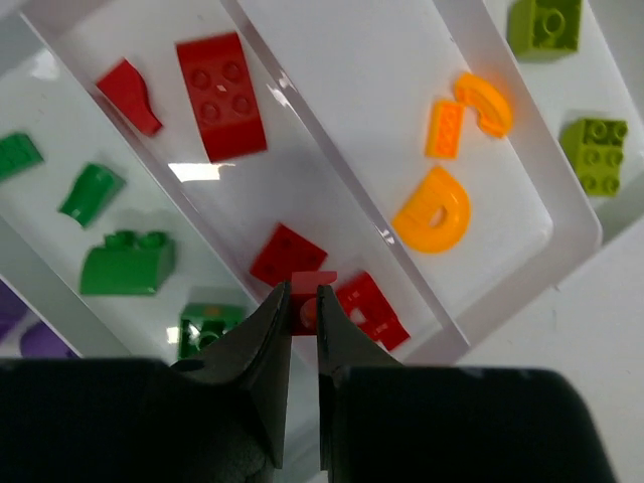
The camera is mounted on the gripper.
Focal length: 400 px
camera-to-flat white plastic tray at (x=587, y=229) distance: 24 centimetres.
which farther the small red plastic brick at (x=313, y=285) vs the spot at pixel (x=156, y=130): The spot at pixel (x=156, y=130).
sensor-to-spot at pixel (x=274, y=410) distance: 9 centimetres.
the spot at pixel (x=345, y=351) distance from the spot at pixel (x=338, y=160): 16 centimetres.
